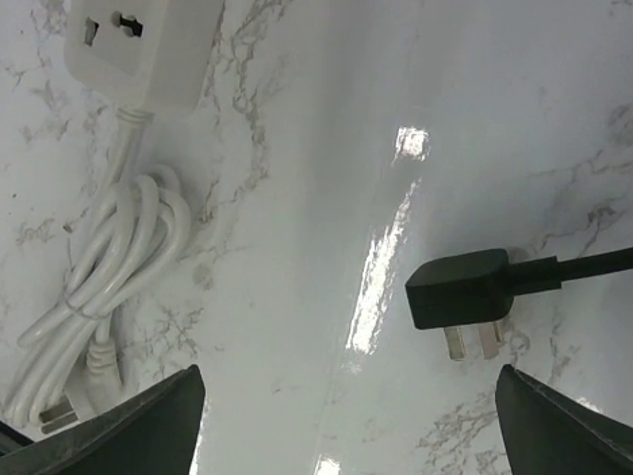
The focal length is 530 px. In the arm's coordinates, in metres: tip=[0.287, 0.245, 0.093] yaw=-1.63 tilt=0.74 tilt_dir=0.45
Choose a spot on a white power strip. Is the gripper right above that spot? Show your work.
White power strip: pixel (138, 39)
Spot straight below the gripper: (430, 318)
Offset right in the picture ≈ -0.112 m
Offset up in the picture ≈ 0.112 m
Picture right, in the arm's axes = (cos(yaw), sin(yaw)) = (cos(-1.63), sin(-1.63)) = (-0.059, -0.998)
Picture up, in the arm's axes = (-sin(yaw), cos(yaw)) = (0.998, -0.059)
Move = offset right · picture right + offset up · picture up = -0.112 · (-0.059, -0.998) + 0.112 · (0.998, -0.059) = (0.118, 0.105) m
Goal = tip + move = (0.287, 0.245) + (0.118, 0.105) = (0.405, 0.350) m
Distance to move = √(0.118² + 0.105²) = 0.158 m
Lined up (within 0.02 m)? 0.158 ≥ 0.02, so no
